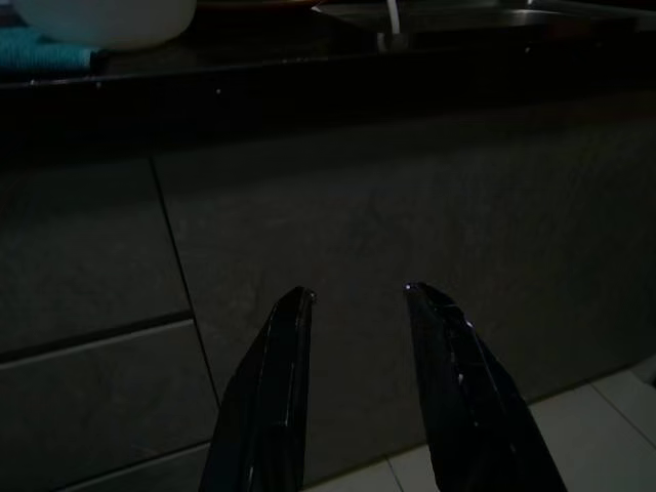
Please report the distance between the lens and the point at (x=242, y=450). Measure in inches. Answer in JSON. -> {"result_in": 2.5}
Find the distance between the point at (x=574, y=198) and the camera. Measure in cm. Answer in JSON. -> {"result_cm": 56.3}
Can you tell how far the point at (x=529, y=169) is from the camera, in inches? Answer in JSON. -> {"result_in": 19.7}
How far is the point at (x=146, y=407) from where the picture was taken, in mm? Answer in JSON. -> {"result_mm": 510}
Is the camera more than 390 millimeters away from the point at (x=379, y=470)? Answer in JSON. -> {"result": true}
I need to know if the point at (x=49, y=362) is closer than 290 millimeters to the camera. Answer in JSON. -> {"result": false}
